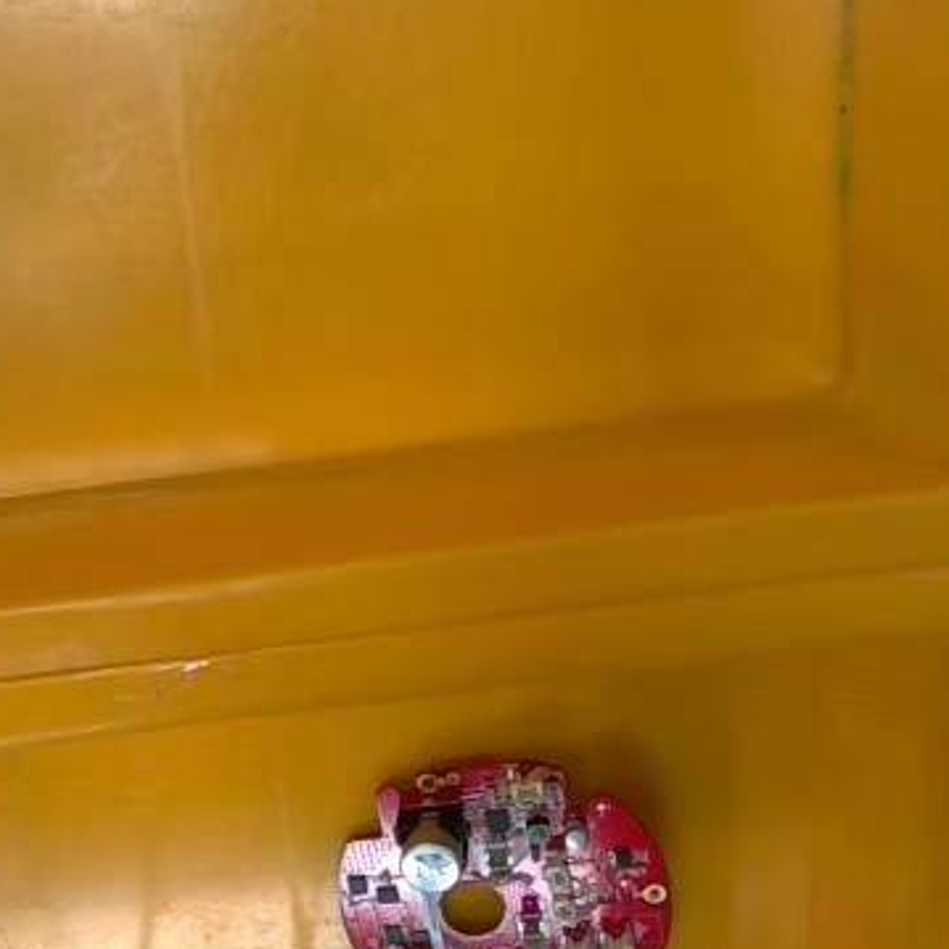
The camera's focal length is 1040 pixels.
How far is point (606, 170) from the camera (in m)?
0.237
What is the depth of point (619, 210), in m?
0.240
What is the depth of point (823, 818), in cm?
28.5
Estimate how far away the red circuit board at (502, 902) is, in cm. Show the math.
True span ≈ 9.0 cm
Edges: (342, 902), (670, 902)
Apparent span = 670 − 342 = 328 px
Depth = focal length × true span ÷ apparent span = 1040 × 9.0 ÷ 328 = 28.5 cm
